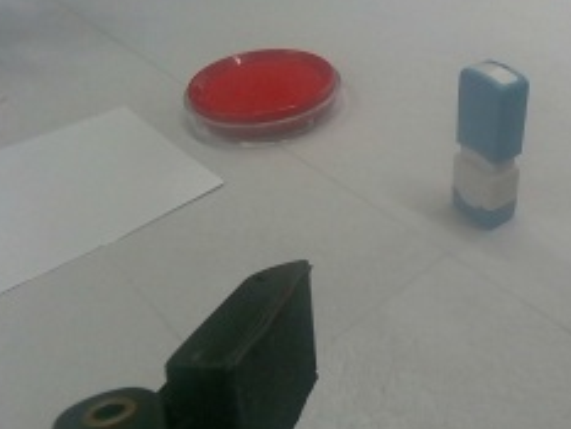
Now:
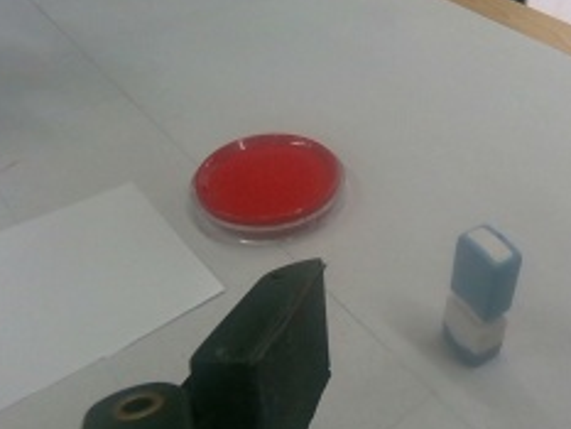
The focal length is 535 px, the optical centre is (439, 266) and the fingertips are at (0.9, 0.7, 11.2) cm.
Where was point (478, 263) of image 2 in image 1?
[483, 89]
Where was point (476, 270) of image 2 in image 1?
[481, 98]
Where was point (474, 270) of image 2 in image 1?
[479, 99]
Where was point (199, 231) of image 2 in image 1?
[195, 139]
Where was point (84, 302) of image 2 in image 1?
[79, 204]
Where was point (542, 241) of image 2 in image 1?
[550, 125]
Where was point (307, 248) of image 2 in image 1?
[306, 148]
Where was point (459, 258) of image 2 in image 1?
[463, 96]
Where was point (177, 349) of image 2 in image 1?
[179, 234]
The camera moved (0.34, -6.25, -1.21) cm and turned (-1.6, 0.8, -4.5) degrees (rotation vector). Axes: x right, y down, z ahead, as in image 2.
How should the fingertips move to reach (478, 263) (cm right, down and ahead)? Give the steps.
Same point in image 1: (483, 89)
Lens distortion: small
Without the rotation = (483, 89) rotated by (1.6, -0.8, 4.5) degrees = (490, 76)
Shift in y = 76 - 263 = -187 px
Pixels from centre = 76 - 266 = -190 px
Depth = (focal length * move down - pixels from centre * move ahead) / shift = (535 * (-6.25) - (-190) * (-1.21)) / (-187) = (-3343.75 - 229.9) / (-187) = -3573.65 / (-187) = 19.1 cm
Right of the camera = (x - centre x) * depth / focal length = (478 - 439) * 19.1 / 535 = 1.4 cm
Down from the camera = (y - centre y) * depth / focal length = (263 - 266) * 19.1 / 535 = -0.1 cm
Offset = (right, down, depth) - fingertips = (1.4, -0.1, 19.1) - (0.9, 0.7, 11.2) = (0.5, -0.8, 7.9) cm
Between the fingers? no
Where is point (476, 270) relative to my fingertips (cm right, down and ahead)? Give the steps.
Same point in image 1: (481, 98)
Lens distortion: small
Without the rotation = (481, 98) rotated by (1.6, -0.8, 4.5) degrees = (488, 85)
Shift in y = 85 - 270 = -185 px
Pixels from centre = 85 - 266 = -181 px
Depth = (focal length * move down - pixels from centre * move ahead) / shift = (535 * (-6.25) - (-181) * (-1.21)) / (-185) = (-3343.75 - 219.01) / (-185) = -3562.76 / (-185) = 19.3 cm
Right of the camera = (x - centre x) * depth / focal length = (476 - 439) * 19.3 / 535 = 1.3 cm
Down from the camera = (y - centre y) * depth / focal length = (270 - 266) * 19.3 / 535 = 0.1 cm
Offset = (right, down, depth) - fingertips = (1.3, 0.1, 19.3) - (0.9, 0.7, 11.2) = (0.4, -0.6, 8.1) cm
Between the fingers? no
